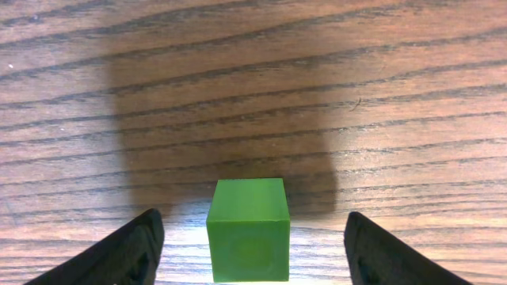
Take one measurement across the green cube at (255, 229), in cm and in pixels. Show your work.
Real size ≈ 2.5 cm
Opposite edges: (208, 230), (289, 229)
Apparent size = √((289 - 208)² + (230 - 229)²) = 81 px
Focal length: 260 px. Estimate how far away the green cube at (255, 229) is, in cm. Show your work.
Distance = focal length × real size / apparent size = 260 × 2.5 / 81 = 8.0 cm
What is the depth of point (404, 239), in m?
0.11
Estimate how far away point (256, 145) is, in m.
0.10
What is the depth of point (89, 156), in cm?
10.5
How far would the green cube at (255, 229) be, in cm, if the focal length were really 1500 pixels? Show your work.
Distance = focal length × real size / apparent size = 1500 × 2.5 / 81 = 46.3 cm
